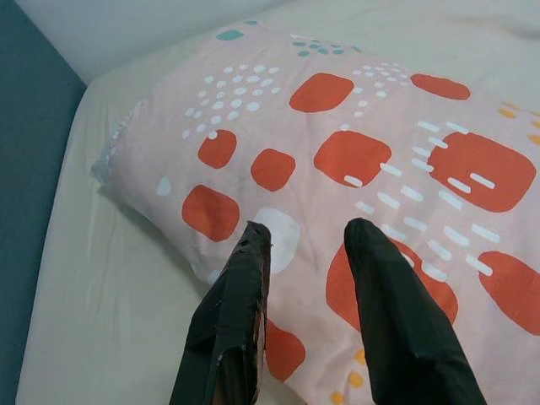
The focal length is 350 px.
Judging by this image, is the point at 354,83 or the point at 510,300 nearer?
the point at 510,300

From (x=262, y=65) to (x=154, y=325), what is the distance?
36.1 cm

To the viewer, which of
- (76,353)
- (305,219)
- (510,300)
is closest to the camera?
(510,300)

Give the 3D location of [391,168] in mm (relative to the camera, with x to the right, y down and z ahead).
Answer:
(96, -27, 273)

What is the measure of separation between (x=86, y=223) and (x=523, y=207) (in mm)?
608

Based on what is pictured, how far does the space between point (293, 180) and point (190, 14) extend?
0.723 meters

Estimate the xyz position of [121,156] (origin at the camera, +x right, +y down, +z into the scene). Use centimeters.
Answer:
(-19.5, -5.9, 44.6)

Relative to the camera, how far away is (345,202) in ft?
0.882

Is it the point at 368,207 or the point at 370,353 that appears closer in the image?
the point at 370,353

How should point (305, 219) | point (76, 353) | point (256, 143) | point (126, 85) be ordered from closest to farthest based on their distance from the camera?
1. point (305, 219)
2. point (256, 143)
3. point (76, 353)
4. point (126, 85)

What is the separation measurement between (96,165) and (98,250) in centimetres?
13.6

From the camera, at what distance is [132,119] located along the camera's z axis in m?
0.459

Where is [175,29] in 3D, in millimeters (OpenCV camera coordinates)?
(-236, -426, 846)

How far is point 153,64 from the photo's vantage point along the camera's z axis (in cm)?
83.6

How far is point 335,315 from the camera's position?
25.0 cm

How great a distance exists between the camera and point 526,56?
0.535 meters

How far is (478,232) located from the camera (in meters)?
0.234

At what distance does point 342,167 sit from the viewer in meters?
0.286

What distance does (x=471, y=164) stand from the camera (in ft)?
0.856

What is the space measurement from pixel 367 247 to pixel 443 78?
1.072ft

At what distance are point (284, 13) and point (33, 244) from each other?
72.7 centimetres

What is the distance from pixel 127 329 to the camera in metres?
0.460

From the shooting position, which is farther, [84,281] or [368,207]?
[84,281]
